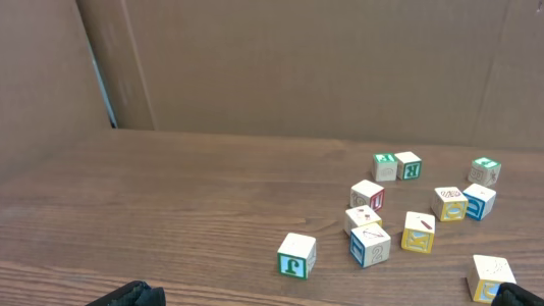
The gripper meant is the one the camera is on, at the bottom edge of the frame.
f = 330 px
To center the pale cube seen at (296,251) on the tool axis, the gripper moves 0.017 m to the left and 0.121 m down.
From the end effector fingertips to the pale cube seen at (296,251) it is 0.218 m.
